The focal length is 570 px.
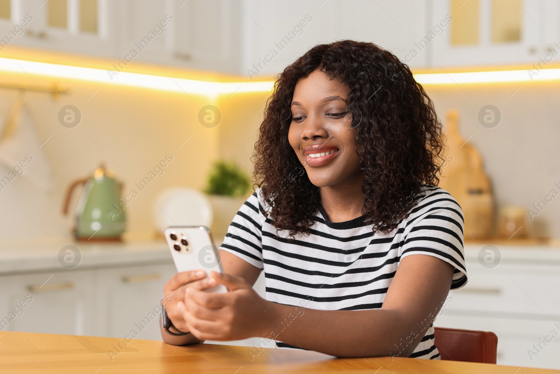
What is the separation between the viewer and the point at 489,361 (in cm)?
105

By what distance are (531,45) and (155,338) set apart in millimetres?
1959

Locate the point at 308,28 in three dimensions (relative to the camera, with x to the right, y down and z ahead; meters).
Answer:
(0.14, -0.75, 2.68)

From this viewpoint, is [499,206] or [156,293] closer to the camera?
[156,293]

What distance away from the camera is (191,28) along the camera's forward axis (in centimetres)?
267

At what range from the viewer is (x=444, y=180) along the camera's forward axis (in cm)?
265

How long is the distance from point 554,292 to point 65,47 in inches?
81.8

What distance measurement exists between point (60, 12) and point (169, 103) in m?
0.87

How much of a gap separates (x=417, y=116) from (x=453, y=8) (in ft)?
5.00

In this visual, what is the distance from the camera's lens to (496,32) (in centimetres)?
244

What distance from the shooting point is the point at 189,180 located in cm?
312

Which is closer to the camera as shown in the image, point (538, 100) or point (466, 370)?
point (466, 370)

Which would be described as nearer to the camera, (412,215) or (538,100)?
(412,215)

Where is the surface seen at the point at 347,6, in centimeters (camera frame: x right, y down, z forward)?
(31, -83, 262)

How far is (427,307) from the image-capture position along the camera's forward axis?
912 mm

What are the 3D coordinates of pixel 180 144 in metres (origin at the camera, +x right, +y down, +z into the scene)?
(-0.54, -0.23, 3.07)

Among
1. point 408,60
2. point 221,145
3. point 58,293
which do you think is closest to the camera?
point 58,293

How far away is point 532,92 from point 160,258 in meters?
1.81

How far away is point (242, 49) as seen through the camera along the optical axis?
2881mm

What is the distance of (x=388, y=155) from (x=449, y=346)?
0.39 metres

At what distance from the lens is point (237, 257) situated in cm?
123

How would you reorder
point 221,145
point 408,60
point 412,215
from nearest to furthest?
point 412,215, point 408,60, point 221,145

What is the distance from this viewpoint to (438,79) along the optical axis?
272 centimetres
